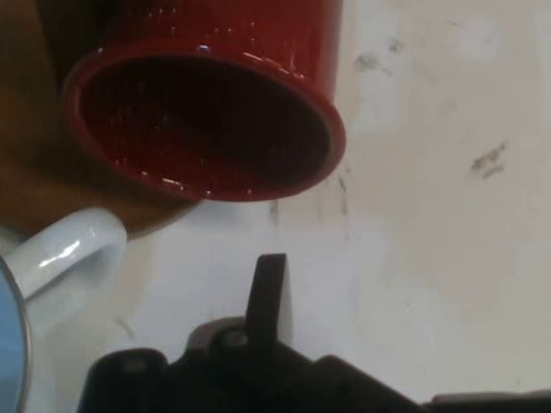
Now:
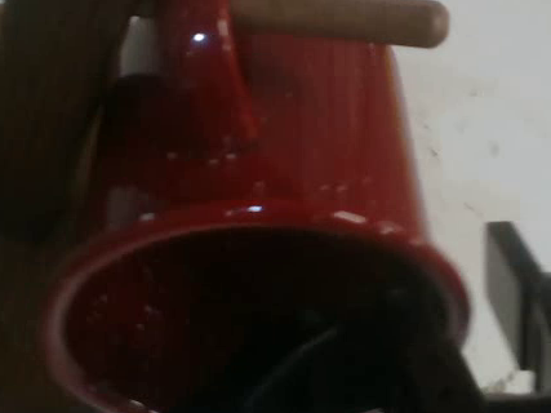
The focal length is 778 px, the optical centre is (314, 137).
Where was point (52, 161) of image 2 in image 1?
[87, 41]
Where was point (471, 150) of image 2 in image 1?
out of view
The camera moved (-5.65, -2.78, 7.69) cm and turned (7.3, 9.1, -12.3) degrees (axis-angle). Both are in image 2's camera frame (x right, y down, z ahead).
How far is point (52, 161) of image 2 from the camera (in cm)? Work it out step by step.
In image 1: (87, 41)
Lens distortion: small
With the camera's turn undone = (87, 41) rotated by (-7.3, -9.1, 12.3) degrees = (-33, 75)
Shift in y = 75 - 161 = -86 px
Pixels from centre = 75 - 137 = -62 px
Depth = (focal length × move down - pixels from centre × move ahead) / shift = (778 × (-2.78) - (-62) × 7.69) / (-86) = (-2162.84 - (-476.78)) / (-86) = -1686.06 / (-86) = 19.6 cm
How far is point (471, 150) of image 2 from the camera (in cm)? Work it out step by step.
In image 1: out of view, so can't triangulate
Depth by eye ≈ 37.1 cm
